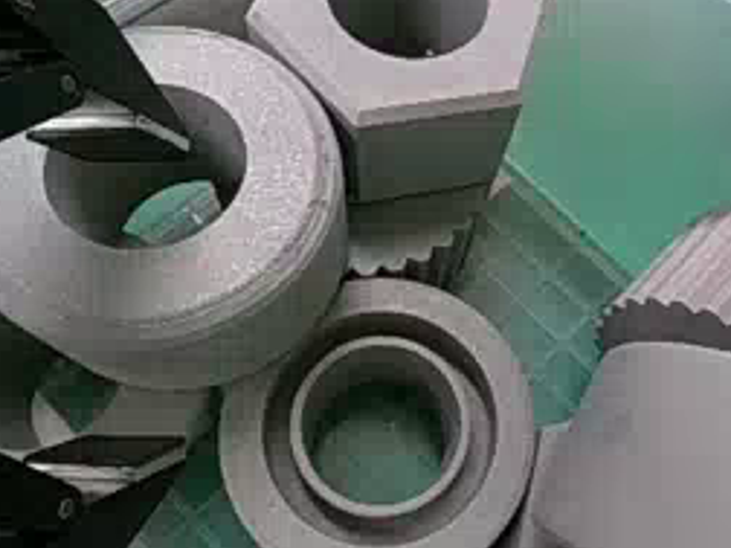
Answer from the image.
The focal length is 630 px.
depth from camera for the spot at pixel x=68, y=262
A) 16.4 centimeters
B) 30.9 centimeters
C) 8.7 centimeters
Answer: A
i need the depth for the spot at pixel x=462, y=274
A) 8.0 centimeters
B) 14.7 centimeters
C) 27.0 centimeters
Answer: C
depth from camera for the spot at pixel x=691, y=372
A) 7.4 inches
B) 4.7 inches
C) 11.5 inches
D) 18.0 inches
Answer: B
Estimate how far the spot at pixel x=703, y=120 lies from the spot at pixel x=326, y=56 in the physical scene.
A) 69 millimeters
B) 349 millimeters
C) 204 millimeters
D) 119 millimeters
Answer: D
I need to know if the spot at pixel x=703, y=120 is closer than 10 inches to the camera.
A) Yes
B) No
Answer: A
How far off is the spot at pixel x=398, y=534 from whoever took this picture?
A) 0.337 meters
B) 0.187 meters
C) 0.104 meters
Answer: B
